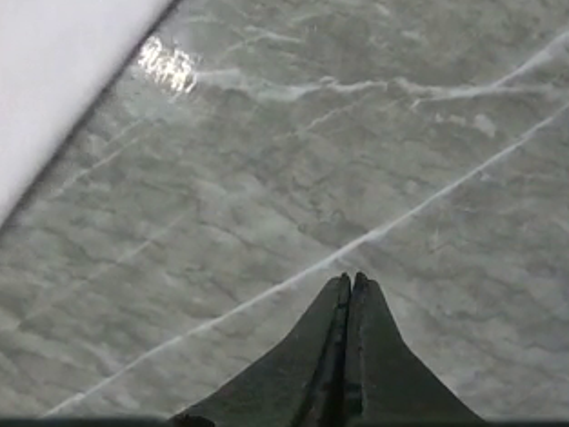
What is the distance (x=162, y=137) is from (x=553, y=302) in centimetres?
15.6

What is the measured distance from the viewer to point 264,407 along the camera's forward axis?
83 millimetres

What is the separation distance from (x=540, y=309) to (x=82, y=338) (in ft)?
0.60

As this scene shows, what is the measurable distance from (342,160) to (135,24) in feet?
0.28

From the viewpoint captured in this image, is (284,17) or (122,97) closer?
(284,17)

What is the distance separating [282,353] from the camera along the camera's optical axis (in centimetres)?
10.1

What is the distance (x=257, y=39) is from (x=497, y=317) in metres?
0.14

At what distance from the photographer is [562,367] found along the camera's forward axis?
266 mm

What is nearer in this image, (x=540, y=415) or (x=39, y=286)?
(x=540, y=415)

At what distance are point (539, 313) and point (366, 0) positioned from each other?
0.429ft

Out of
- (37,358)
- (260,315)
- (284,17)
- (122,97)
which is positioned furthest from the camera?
(37,358)

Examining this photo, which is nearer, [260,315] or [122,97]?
[122,97]

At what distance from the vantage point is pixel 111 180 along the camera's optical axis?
0.896 ft

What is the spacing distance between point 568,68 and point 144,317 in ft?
0.61

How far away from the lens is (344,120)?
0.25m

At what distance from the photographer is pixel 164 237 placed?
278 millimetres

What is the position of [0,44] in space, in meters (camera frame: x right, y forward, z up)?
(-0.098, 0.261, 0.059)

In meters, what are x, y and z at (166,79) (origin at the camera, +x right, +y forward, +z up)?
(-0.040, 0.255, 0.047)

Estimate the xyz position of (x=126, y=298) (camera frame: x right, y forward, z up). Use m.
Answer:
(-0.061, 0.291, -0.034)

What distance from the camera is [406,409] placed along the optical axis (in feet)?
0.26

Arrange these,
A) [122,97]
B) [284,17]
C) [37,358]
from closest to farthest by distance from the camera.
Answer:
[284,17]
[122,97]
[37,358]

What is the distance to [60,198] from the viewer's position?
11.03 inches

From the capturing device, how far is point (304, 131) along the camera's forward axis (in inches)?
9.92
